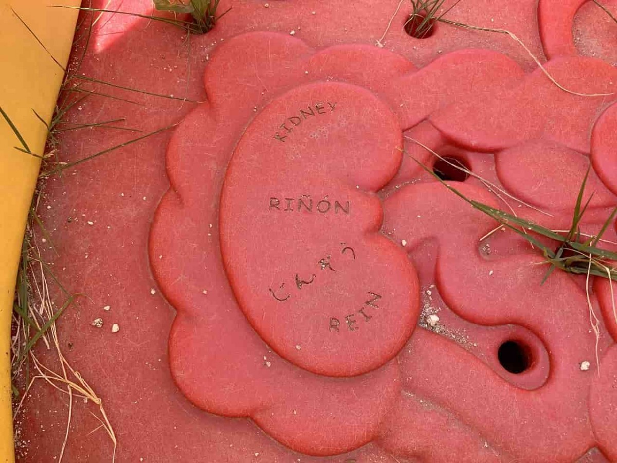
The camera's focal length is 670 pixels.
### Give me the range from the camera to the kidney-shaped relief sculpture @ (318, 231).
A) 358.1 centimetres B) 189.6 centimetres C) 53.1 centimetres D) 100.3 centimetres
C)

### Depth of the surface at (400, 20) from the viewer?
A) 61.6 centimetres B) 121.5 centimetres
A)

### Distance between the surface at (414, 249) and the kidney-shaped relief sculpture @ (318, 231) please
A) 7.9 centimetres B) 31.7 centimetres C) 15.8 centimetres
A)

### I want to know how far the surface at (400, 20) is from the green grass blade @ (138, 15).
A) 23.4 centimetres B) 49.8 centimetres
A)

